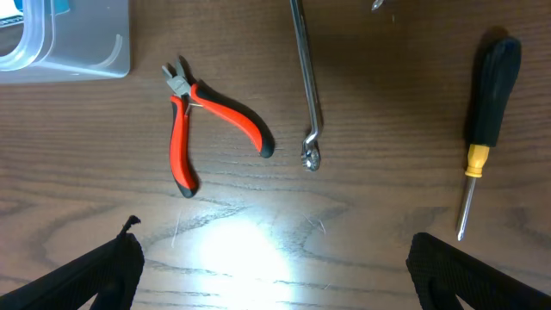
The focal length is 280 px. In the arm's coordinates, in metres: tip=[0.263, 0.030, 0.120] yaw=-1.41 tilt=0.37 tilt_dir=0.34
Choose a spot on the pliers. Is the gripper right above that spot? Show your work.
Pliers: pixel (228, 113)
Going straight down, the gripper lands at: (285, 187)
Gap right in the image: about -0.043 m
Gap up in the image: about 0.059 m
Image right, in the arm's axes = (cos(yaw), sin(yaw)) = (cos(-1.41), sin(-1.41)) = (0.160, -0.987)
Image up, in the arm's axes = (-sin(yaw), cos(yaw)) = (0.987, 0.160)
Move = gap right * image right + gap up * image up = -0.043 * (0.160, -0.987) + 0.059 * (0.987, 0.160) = (0.051, 0.052) m
Target = tip + move = (0.263, 0.030) + (0.051, 0.052) = (0.314, 0.082) m
Distance to move = sqrt(0.051^2 + 0.052^2) = 0.073 m
Lined up (within 0.02 m)? 0.073 >= 0.02, so no
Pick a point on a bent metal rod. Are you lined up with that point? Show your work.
Bent metal rod: pixel (307, 86)
Going straight down, the gripper lands at: (285, 187)
Gap right in the image: about 0.017 m
Gap up in the image: about 0.079 m
Image right, in the arm's axes = (cos(yaw), sin(yaw)) = (cos(-1.41), sin(-1.41)) = (0.160, -0.987)
Image up, in the arm's axes = (-sin(yaw), cos(yaw)) = (0.987, 0.160)
Move = gap right * image right + gap up * image up = 0.017 * (0.160, -0.987) + 0.079 * (0.987, 0.160) = (0.081, -0.004) m
Target = tip + move = (0.263, 0.030) + (0.081, -0.004) = (0.344, 0.026) m
Distance to move = sqrt(0.081^2 + (-0.004)^2) = 0.081 m
Lined up (within 0.02 m)? 0.081 >= 0.02, so no
